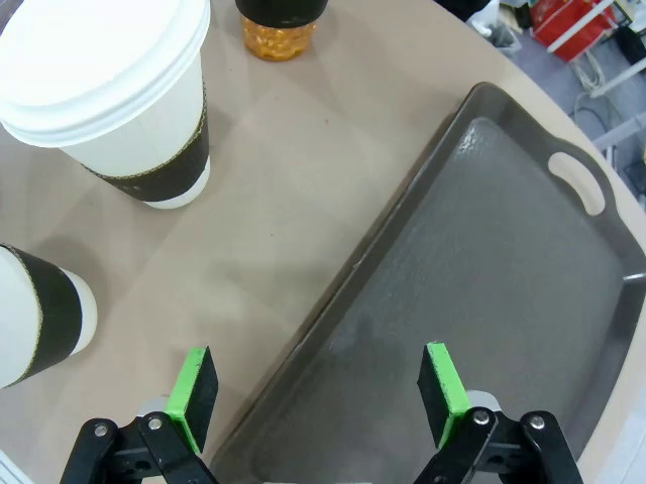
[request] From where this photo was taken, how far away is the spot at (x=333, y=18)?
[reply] 286 mm
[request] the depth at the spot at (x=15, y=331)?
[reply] 114 mm
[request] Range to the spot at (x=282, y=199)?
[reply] 255 mm
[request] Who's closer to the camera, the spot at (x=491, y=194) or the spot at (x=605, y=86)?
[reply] the spot at (x=491, y=194)
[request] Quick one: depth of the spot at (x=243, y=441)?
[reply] 214 mm
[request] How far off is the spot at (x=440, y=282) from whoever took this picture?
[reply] 265 mm
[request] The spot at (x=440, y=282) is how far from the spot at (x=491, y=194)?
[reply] 91 mm
